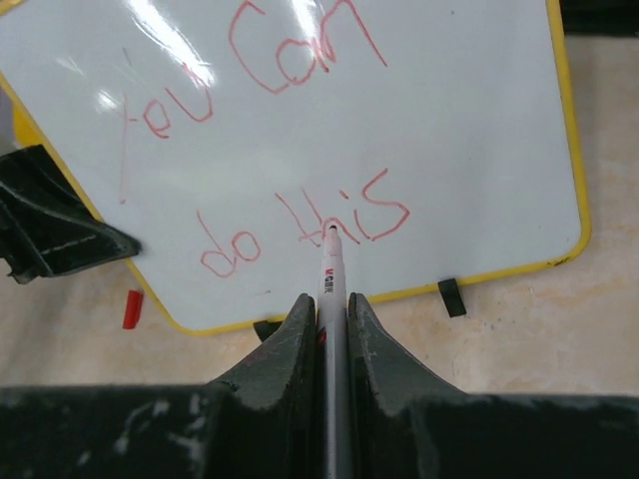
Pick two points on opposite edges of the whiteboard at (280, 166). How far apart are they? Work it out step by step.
Physical size ≈ 36.2 cm
Edges: (60, 166), (580, 166)
Size in the image = 580 - 60 = 520 px
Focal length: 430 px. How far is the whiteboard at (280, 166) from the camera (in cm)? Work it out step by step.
Depth = focal length * physical size / size in the image = 430 * 36.2 / 520 = 29.9 cm
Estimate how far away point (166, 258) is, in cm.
35.2
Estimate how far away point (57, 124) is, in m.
0.304
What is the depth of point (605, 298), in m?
0.303
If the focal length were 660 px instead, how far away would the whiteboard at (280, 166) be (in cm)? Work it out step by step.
Depth = focal length * physical size / size in the image = 660 * 36.2 / 520 = 45.9 cm
